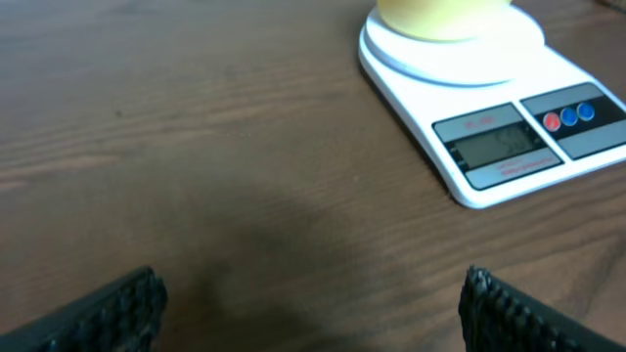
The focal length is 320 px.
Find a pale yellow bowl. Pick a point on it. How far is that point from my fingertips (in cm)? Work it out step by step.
Where the fingertips would meet: pixel (311, 289), depth ≈ 9.5 cm
Pale yellow bowl: pixel (431, 20), depth ≈ 22.7 cm
Ahead = object depth − fingertip depth = 22.7 − 9.5 = 13.2 cm
Right of the fingertips ≈ 8.5 cm
Down from the fingertips ≈ -14.7 cm
Total distance = √(ahead² + right² + down²) = √(13.2² + 8.5² + (-14.7)²) = 21.5 cm
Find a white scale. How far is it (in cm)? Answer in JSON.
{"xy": [514, 118], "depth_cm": 21.8}
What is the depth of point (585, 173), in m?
0.21
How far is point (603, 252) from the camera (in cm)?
18.0
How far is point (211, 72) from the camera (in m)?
0.29
